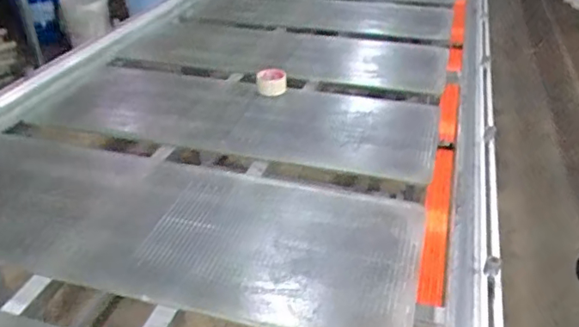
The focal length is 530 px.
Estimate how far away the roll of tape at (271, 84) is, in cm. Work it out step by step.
Endpoints: (255, 82), (286, 82)
True size ≈ 9.2 cm
Apparent size = 286 − 255 = 31 px
Distance from the camera = focal length × true size ÷ apparent size = 530 × 9.2 ÷ 31 = 157.3 cm
